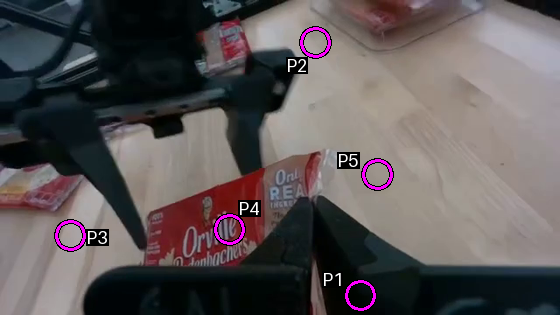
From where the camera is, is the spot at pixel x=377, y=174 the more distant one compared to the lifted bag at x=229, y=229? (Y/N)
Y
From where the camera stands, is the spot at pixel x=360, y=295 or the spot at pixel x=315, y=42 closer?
the spot at pixel x=360, y=295
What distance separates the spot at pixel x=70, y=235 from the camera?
27.6 centimetres
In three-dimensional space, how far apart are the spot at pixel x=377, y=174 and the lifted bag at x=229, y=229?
12.9 centimetres
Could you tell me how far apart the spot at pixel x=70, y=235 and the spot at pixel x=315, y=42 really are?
35.3 centimetres
